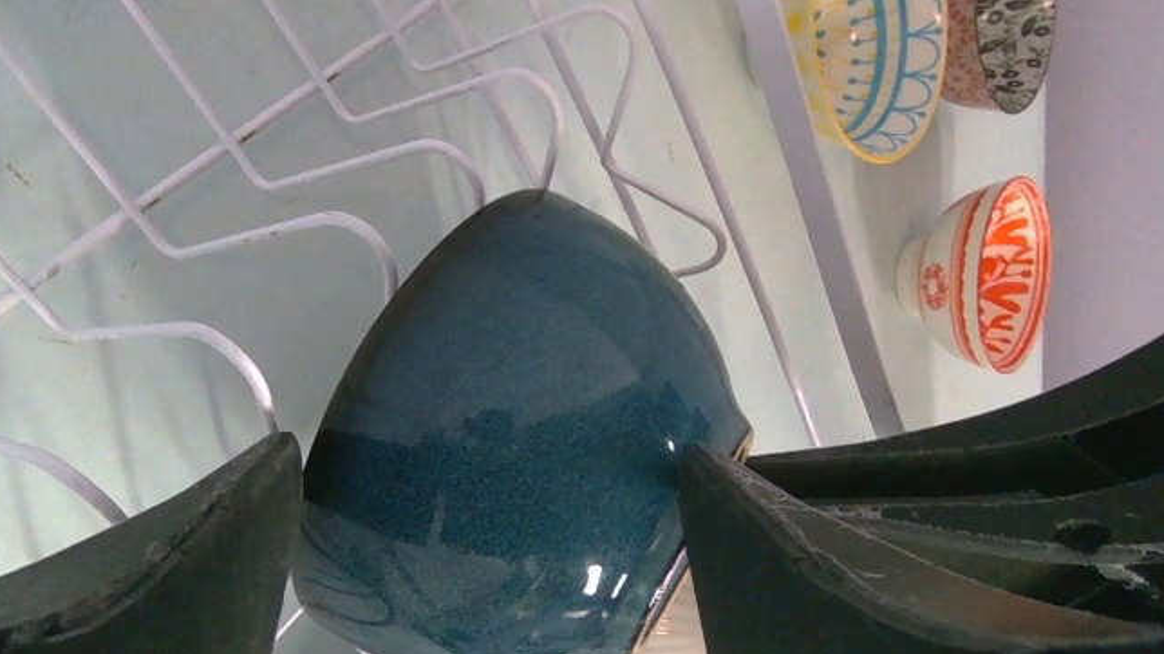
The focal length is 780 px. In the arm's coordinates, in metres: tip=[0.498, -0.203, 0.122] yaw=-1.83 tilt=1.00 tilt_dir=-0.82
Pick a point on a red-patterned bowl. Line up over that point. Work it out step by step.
Red-patterned bowl: at (971, 273)
Going straight down, the gripper lands at: (496, 454)
Gap right in the picture: about 0.375 m
Gap up in the picture: about 0.041 m
Picture right, in the arm's axes = (cos(yaw), sin(yaw)) = (cos(-1.83), sin(-1.83)) = (-0.256, -0.967)
Picture up, in the arm's axes = (-sin(yaw), cos(yaw)) = (0.967, -0.256)
Move = gap right * picture right + gap up * picture up = 0.375 * (-0.256, -0.967) + 0.041 * (0.967, -0.256) = (-0.056, -0.373) m
New position = tip + move = (0.498, -0.203) + (-0.056, -0.373) = (0.442, -0.576) m
Distance to move = sqrt((-0.056)^2 + (-0.373)^2) = 0.377 m
Lined up before the move (within 0.02 m)? 0.377 >= 0.02, so no
